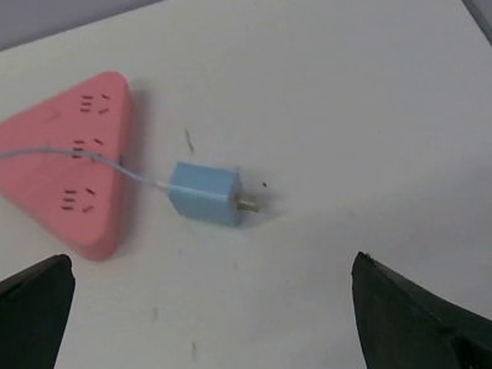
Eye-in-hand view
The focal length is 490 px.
What depth does the camera see the plug @ (207, 195) at in cm? No need to be exact.
Roughly 31 cm
Compute the real length of the plug @ (207, 195). [cm] No need to be exact.
Roughly 6 cm
